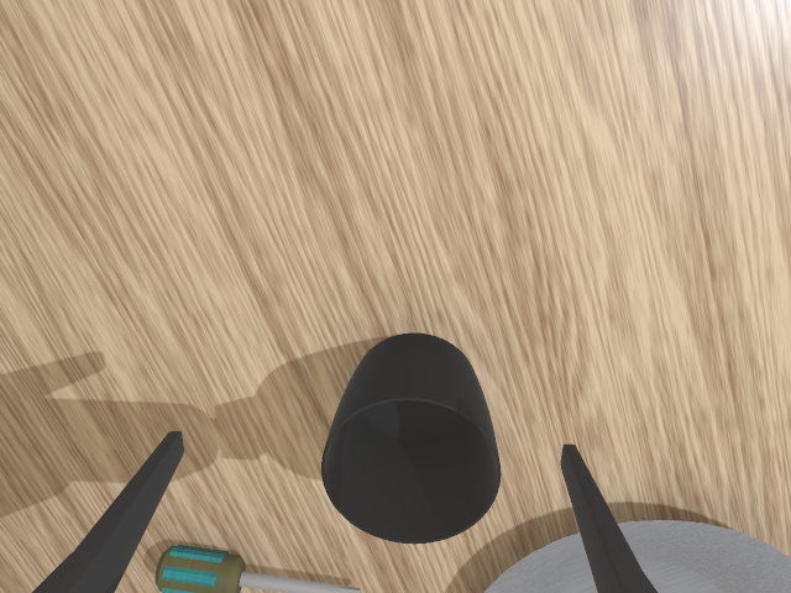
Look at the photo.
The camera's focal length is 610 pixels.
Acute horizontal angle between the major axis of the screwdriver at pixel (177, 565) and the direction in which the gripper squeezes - 6 degrees
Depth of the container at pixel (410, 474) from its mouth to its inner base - 0.06 m
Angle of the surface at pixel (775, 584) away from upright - 68 degrees
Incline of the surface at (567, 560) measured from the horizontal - 22 degrees
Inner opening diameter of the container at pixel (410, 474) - 0.06 m
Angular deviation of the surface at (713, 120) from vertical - 90 degrees
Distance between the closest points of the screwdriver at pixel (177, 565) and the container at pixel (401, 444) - 0.08 m
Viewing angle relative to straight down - 23 degrees
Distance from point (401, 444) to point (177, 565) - 0.13 m
